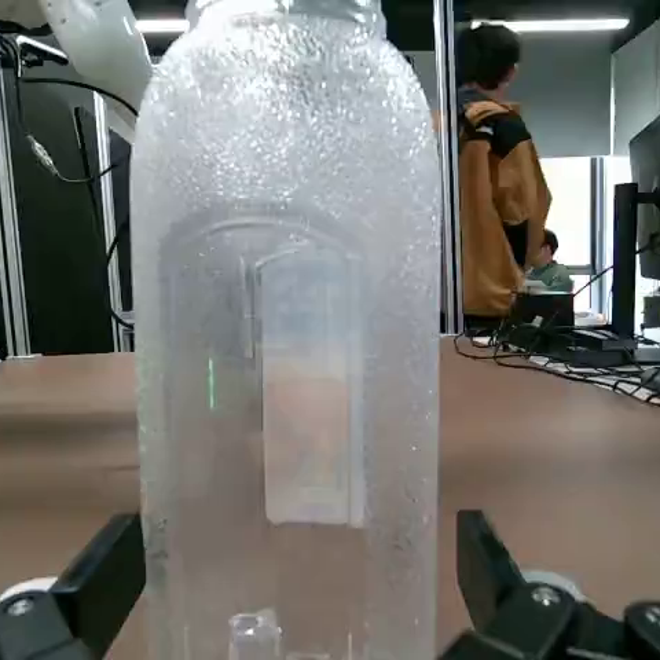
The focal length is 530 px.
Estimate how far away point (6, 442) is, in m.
0.602
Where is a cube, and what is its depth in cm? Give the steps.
Location: (255, 637)
Edges: (230, 634), (282, 634)
Size in pixels = 282 − 230 = 52 px
Real size ≈ 1.3 cm
Distance = focal length × real size ÷ size in pixels = 530 × 1.3 ÷ 52 = 13.2 cm
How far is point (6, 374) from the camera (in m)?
1.127
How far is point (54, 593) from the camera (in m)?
0.104
